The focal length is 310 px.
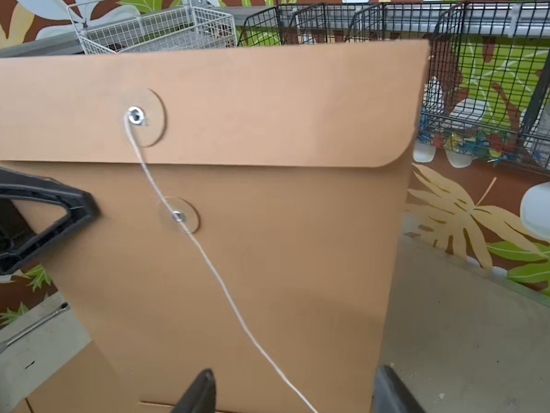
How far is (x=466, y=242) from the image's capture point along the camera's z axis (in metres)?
0.569

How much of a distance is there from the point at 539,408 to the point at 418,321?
17.2 cm

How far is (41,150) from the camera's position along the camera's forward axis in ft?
0.544

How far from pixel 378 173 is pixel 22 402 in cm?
66.6

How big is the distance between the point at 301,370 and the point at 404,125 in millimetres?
218

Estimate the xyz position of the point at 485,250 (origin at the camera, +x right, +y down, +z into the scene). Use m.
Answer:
(0.392, 0.076, 0.548)

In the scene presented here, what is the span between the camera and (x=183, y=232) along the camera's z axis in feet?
0.607

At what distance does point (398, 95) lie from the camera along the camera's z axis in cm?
11.0

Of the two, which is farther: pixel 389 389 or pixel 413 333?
pixel 413 333

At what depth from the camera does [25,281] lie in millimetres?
703

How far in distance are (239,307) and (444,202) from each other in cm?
49.0

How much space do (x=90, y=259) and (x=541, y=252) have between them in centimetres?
62.1

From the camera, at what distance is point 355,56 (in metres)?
0.109

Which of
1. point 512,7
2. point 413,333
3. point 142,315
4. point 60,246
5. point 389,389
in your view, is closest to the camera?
point 389,389

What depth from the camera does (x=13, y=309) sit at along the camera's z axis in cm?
70.4

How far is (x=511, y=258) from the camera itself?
52.1 centimetres

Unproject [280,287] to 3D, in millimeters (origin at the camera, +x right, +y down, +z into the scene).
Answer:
(4, 48, 196)

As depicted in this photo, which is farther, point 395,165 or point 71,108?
point 71,108

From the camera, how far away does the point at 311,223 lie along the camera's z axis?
0.517ft

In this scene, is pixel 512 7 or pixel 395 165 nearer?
pixel 395 165

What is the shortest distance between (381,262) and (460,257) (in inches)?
20.86

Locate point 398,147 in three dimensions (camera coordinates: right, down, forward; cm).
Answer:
(4.8, -2.1, 11.6)

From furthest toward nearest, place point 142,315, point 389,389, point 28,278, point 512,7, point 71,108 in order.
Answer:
point 28,278, point 512,7, point 142,315, point 71,108, point 389,389
